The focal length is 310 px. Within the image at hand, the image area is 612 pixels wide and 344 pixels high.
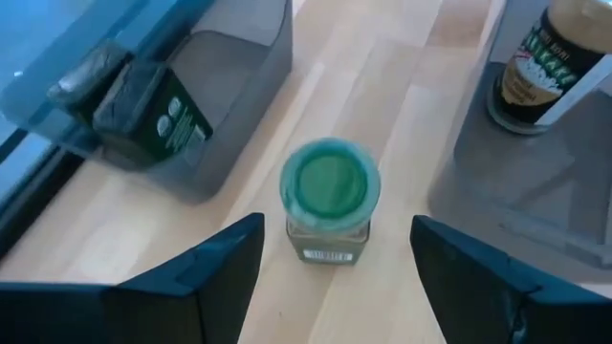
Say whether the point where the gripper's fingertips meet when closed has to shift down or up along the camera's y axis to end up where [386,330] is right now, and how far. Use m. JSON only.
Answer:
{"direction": "down", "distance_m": 0.084}

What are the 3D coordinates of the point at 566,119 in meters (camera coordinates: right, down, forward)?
(0.217, -0.047, 0.258)

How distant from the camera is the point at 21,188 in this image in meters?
0.246

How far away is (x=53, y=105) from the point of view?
19.9 centimetres

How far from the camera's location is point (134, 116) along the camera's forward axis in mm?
184

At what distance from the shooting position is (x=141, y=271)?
23.0 cm

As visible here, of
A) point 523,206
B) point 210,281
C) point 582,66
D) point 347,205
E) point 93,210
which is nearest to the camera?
point 210,281

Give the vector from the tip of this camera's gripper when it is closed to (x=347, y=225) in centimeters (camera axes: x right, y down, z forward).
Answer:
(0.6, 0.2, 1.7)

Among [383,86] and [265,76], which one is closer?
[265,76]

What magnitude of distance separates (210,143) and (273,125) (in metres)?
0.074

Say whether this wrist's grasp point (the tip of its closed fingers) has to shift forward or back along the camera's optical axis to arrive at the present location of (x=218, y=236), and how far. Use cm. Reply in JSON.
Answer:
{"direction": "back", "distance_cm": 2.6}

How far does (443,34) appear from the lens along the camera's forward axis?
307 millimetres

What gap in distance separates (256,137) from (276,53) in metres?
0.072

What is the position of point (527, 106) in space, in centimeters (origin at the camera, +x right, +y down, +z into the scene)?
(16.1, -5.1, 22.5)

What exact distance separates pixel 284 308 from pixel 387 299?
7.1 centimetres

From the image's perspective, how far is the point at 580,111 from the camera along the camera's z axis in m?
0.261

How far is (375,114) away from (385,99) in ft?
0.061

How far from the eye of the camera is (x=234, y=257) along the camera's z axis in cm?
7.5

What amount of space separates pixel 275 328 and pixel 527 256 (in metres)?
0.173

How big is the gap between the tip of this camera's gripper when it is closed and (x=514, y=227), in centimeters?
12.0

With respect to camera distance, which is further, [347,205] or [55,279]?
[55,279]

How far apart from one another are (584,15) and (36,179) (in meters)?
0.389

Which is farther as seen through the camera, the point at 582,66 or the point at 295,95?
the point at 295,95

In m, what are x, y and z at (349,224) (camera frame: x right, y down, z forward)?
(0.017, 0.020, 0.126)

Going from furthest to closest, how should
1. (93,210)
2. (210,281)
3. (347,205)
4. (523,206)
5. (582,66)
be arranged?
(93,210)
(523,206)
(582,66)
(347,205)
(210,281)

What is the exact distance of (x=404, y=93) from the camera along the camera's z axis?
281 millimetres

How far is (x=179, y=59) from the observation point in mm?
312
